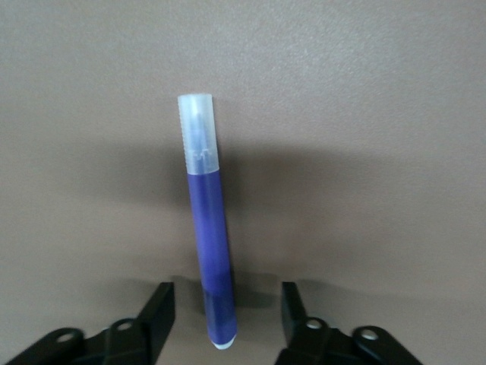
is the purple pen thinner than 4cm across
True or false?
True.
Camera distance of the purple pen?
13cm.
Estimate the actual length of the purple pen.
13cm.
